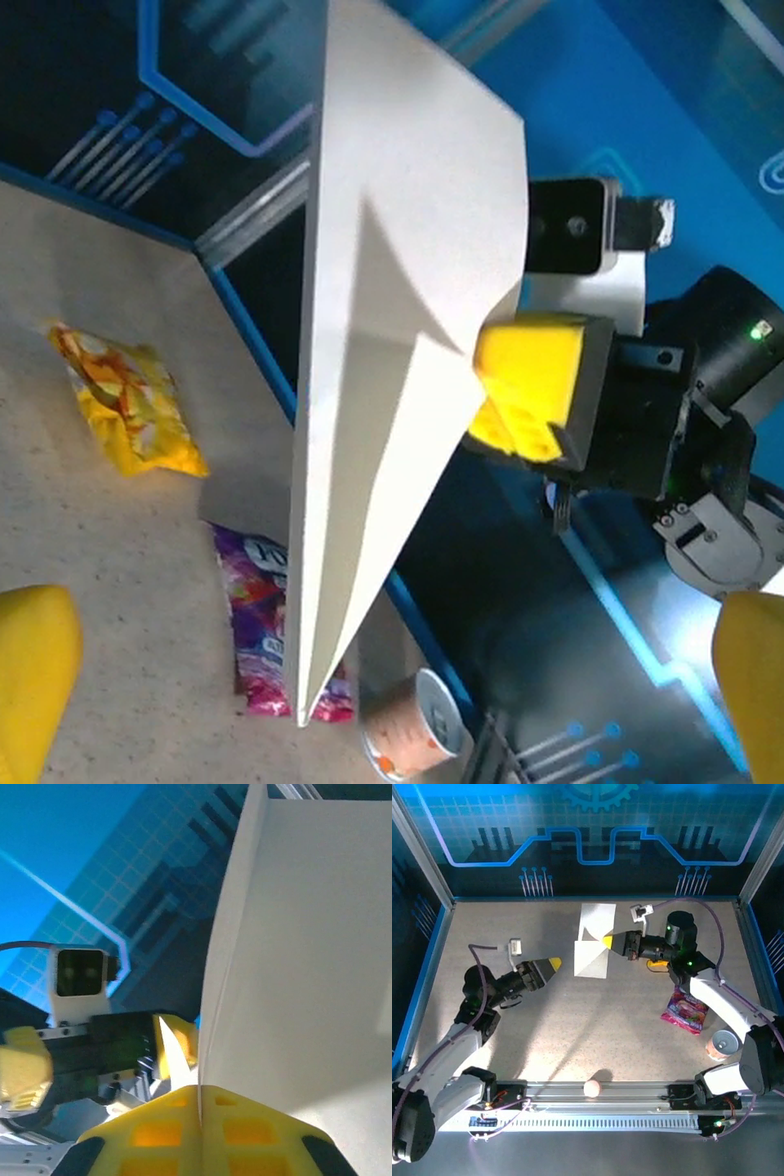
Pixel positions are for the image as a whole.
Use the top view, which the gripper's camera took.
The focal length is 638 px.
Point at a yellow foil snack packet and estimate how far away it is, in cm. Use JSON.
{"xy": [124, 399], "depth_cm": 47.0}
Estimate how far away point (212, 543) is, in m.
0.537
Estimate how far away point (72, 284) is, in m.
0.584
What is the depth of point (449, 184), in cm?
19.0
